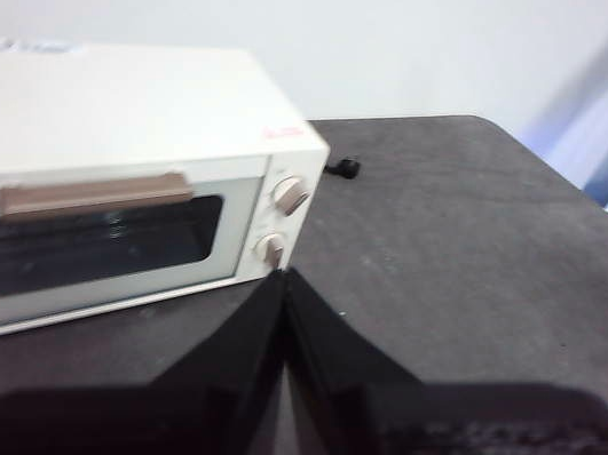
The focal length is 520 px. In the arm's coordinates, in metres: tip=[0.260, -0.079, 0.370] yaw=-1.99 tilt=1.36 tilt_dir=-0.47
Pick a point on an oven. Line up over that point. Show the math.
Oven: pixel (104, 204)
Going straight down, the gripper lands: below the image
Gap right in the image ≈ -0.099 m
Gap up in the image ≈ 0.225 m
Image right, in the arm's axes = (cos(yaw), sin(yaw)) = (cos(-1.99), sin(-1.99)) = (-0.407, -0.913)
Image up, in the arm's axes = (-sin(yaw), cos(yaw)) = (0.913, -0.407)
Move = gap right · image right + gap up · image up = -0.099 · (-0.407, -0.913) + 0.225 · (0.913, -0.407) = (0.246, -0.001) m
Target = tip + move = (0.260, -0.079) + (0.246, -0.001) = (0.506, -0.080) m
Length of the move = √(0.246² + (-0.001)²) = 0.246 m
Lined up before the move (within 0.02 m)? 0.246 ≥ 0.02, so no
